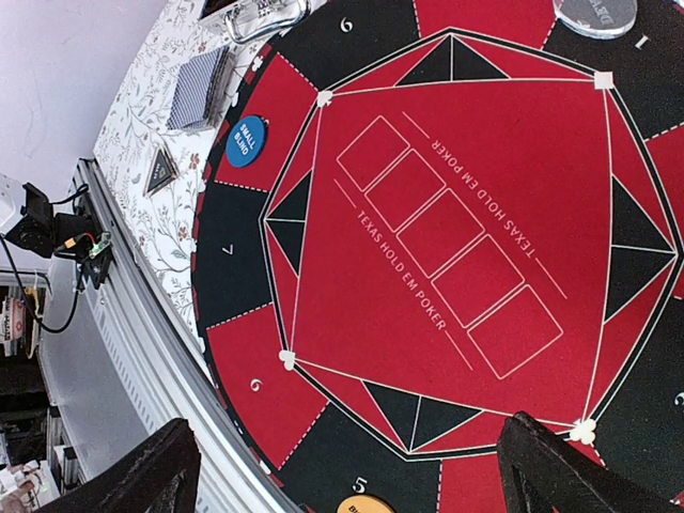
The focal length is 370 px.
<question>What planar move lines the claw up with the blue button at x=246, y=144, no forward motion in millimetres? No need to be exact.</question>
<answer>Needs 86 mm to the left and 45 mm up to point at the blue button at x=246, y=144.</answer>
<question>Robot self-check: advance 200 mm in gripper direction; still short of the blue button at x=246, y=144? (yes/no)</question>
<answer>Yes</answer>
